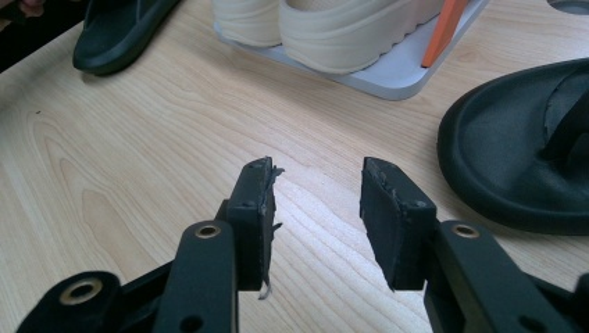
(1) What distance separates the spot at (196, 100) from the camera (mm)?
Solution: 289 mm from the camera.
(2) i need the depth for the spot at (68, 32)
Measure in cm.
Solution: Looks like 44.4 cm.
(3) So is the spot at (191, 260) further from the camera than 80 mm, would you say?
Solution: nope
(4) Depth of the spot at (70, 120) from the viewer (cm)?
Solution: I'd estimate 31.9 cm.
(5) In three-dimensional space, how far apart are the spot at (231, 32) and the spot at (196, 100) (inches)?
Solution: 2.8 in or so.
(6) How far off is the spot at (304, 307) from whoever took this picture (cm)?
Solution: That's 16.7 cm.
